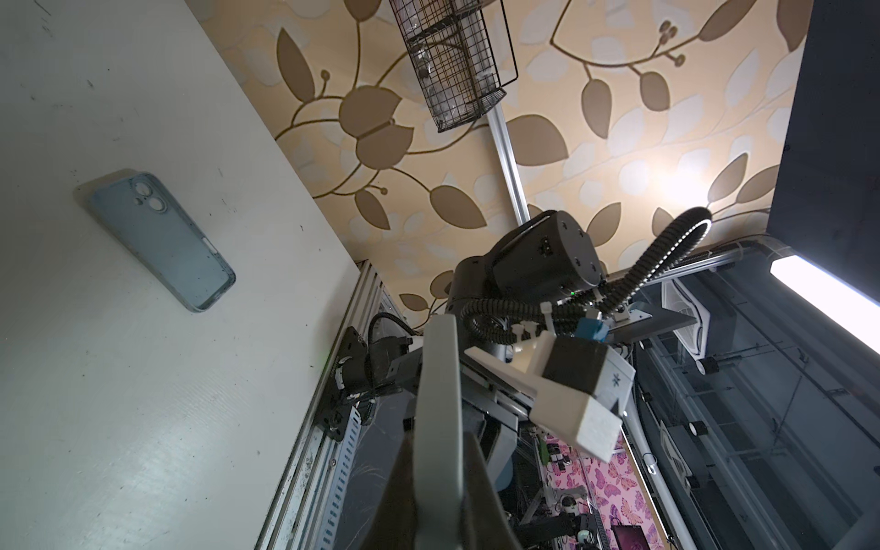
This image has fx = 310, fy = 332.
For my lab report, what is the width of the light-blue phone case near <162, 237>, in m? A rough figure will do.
I'd put it at 0.08 m.
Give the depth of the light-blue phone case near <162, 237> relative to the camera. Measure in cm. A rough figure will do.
35 cm, roughly.
